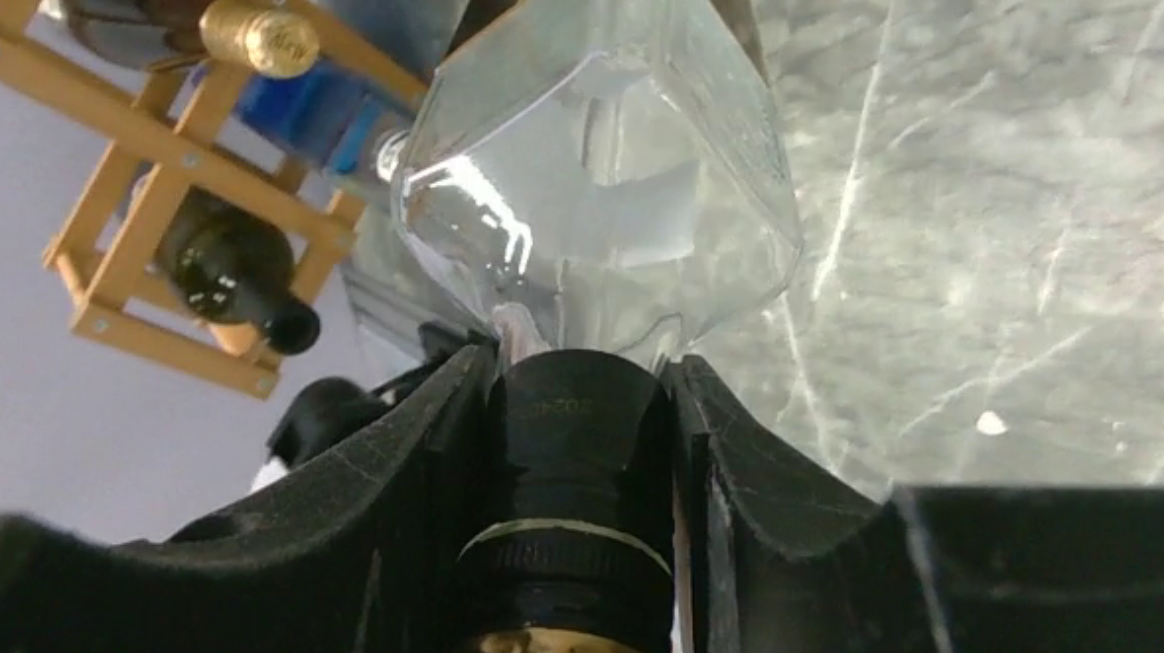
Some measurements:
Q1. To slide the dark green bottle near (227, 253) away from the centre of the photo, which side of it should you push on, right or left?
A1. right

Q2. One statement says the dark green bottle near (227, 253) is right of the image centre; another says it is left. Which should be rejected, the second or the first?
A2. the first

